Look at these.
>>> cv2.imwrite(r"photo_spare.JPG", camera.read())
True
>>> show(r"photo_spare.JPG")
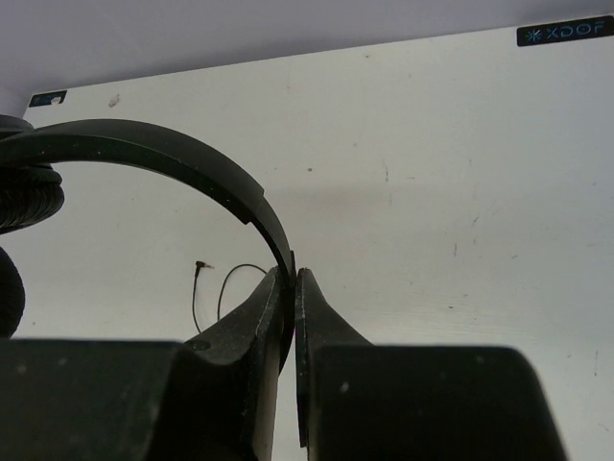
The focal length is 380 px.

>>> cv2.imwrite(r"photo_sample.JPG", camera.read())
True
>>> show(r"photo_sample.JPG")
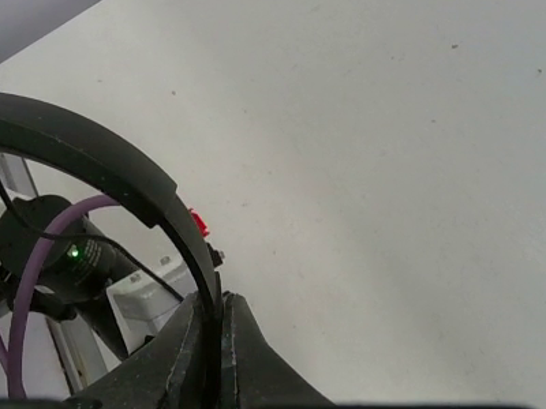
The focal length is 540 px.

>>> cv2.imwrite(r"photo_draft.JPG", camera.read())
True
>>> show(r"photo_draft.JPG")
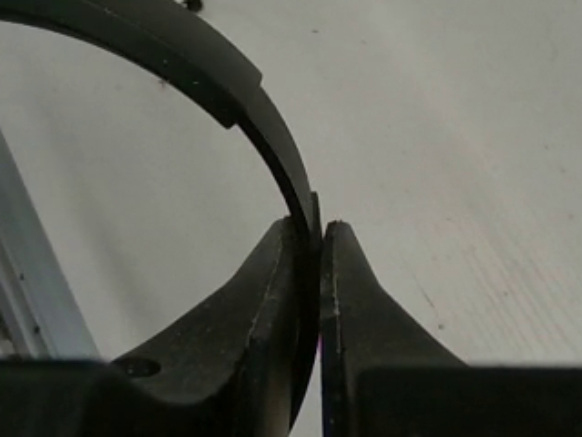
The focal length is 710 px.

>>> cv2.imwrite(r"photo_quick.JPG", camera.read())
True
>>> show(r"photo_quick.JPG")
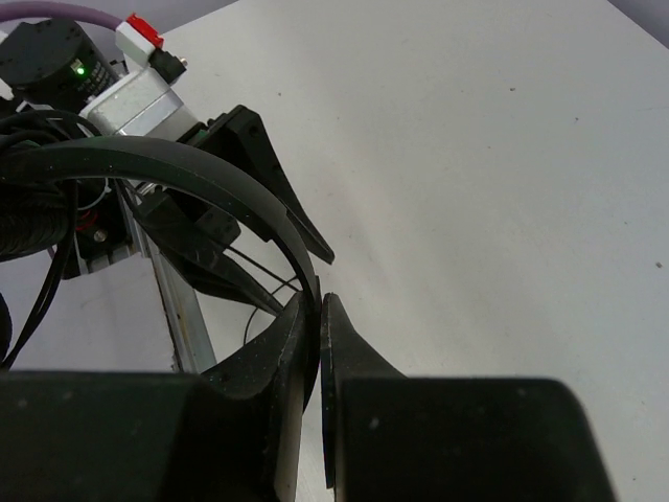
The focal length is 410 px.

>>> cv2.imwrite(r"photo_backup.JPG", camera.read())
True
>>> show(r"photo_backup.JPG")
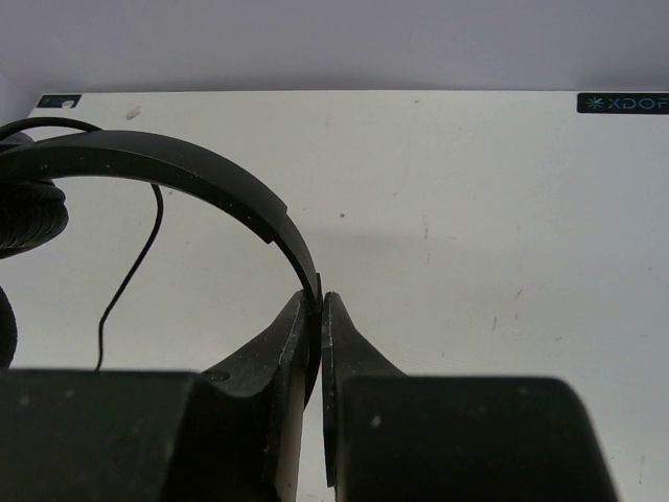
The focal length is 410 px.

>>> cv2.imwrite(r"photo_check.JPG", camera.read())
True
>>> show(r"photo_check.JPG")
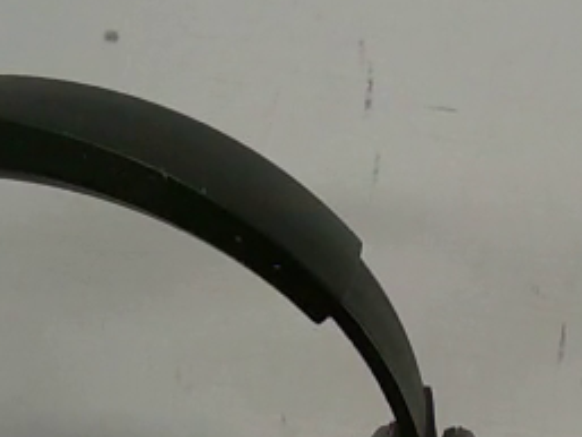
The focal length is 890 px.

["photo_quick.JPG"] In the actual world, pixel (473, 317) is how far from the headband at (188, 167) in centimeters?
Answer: 39.2
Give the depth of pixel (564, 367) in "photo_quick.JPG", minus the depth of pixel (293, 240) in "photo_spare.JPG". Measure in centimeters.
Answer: -11.3
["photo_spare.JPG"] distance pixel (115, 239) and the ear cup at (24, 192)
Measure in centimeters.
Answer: 55.4
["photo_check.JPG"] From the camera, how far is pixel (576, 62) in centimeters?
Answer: 37.7
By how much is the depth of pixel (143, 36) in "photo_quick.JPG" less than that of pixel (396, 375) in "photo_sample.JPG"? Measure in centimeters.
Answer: 24.0
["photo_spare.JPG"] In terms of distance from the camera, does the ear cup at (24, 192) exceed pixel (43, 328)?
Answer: no
